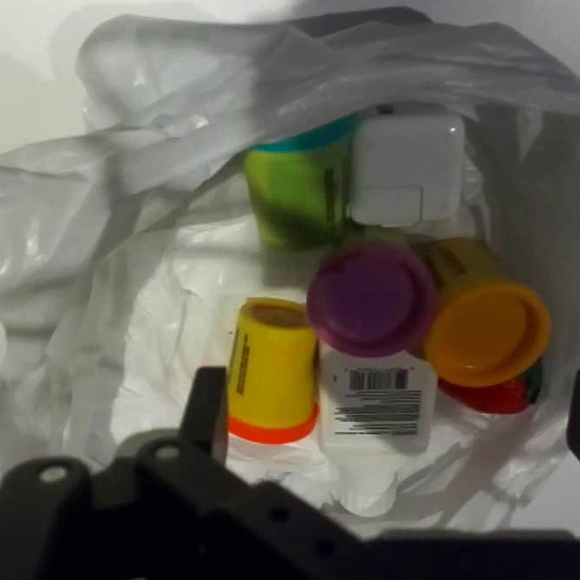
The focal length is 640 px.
the purple-lidded tub @ column 373, row 299 real width: 5.1 centimetres
width across the white box @ column 410, row 168: 4.4 centimetres
depth to the purple-lidded tub @ column 373, row 299: 25.4 centimetres
the white box @ column 410, row 168 camera depth: 25.0 centimetres
more remote of the yellow tub @ column 273, row 371 and the green tub @ column 298, row 193: the yellow tub
